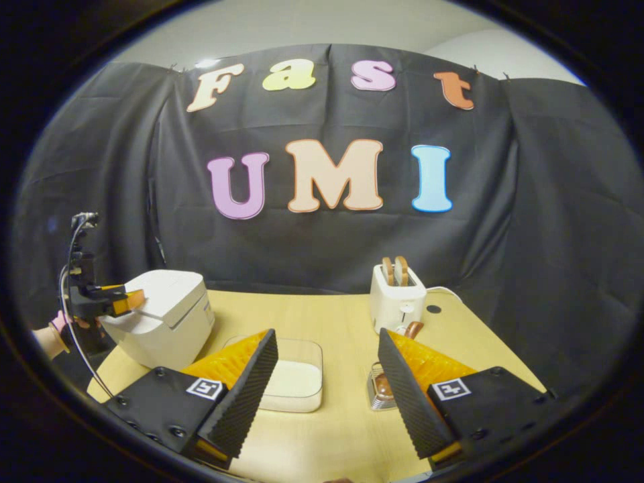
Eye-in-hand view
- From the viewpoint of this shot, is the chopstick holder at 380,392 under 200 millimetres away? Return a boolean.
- false
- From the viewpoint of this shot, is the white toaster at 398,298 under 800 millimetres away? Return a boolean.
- true
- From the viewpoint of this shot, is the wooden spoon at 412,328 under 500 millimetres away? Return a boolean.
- true
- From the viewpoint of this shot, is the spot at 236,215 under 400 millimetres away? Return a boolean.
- false
